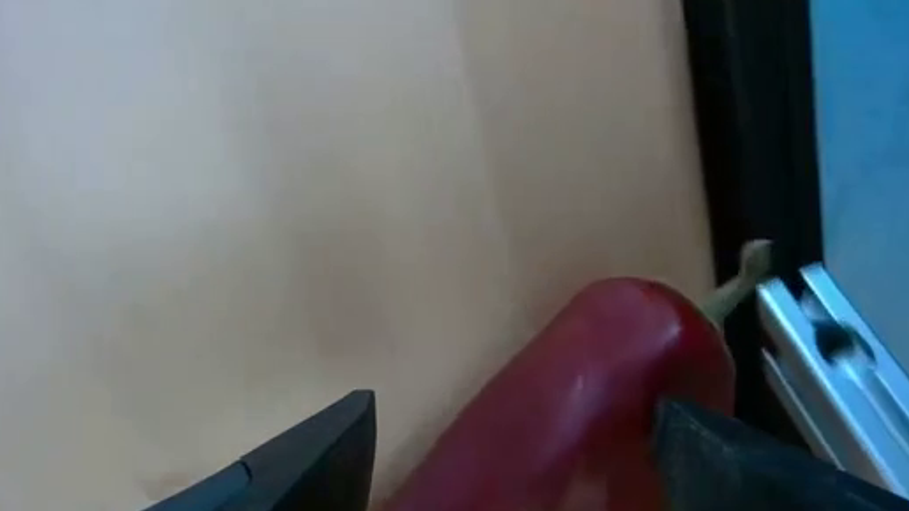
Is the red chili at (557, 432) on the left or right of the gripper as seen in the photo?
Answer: Right
